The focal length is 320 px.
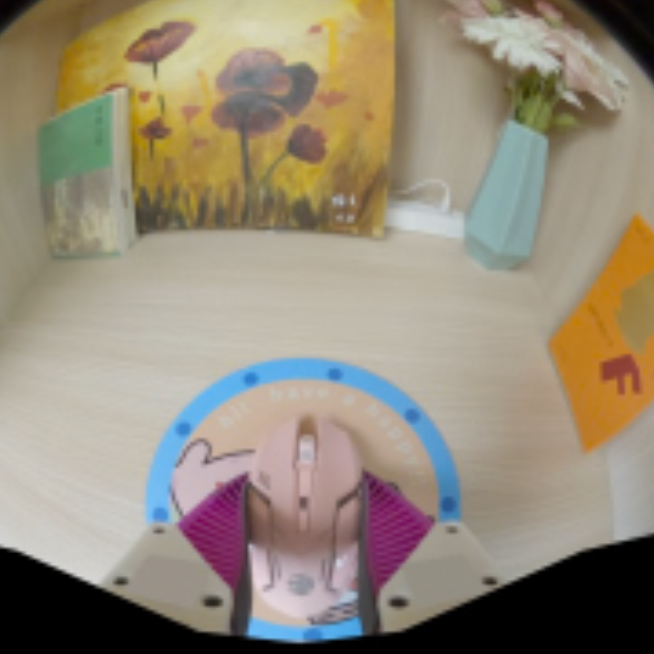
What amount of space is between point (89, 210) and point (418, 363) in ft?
1.46

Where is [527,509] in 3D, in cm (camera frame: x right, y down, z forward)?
(15.8, 13.2, 17.5)

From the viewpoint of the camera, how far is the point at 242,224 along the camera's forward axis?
1.258ft

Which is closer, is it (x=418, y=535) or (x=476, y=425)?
(x=418, y=535)

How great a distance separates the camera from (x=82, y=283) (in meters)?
0.32

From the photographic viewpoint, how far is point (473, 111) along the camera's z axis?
0.34 metres

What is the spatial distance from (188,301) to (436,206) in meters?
0.36

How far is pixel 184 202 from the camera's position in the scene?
36.6 centimetres

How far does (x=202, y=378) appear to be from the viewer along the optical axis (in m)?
0.24

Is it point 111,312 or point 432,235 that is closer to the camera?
point 111,312

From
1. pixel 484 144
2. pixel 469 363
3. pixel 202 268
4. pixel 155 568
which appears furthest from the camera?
pixel 484 144

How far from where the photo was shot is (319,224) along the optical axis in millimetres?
380

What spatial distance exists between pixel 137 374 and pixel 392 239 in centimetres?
33.8

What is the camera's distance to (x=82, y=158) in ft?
0.92

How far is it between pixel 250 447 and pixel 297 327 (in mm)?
119

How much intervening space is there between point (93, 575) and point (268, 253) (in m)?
0.36

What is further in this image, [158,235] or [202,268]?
[158,235]

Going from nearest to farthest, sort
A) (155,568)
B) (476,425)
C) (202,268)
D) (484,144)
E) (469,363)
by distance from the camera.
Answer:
(155,568) < (476,425) < (469,363) < (202,268) < (484,144)

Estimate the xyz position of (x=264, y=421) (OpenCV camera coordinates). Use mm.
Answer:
(-44, 67, 218)

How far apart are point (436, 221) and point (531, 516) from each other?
0.38 m

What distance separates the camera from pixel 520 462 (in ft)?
0.67

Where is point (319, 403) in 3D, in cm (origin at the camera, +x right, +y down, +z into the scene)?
(-0.5, 5.6, 23.2)

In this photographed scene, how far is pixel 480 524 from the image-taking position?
0.560ft
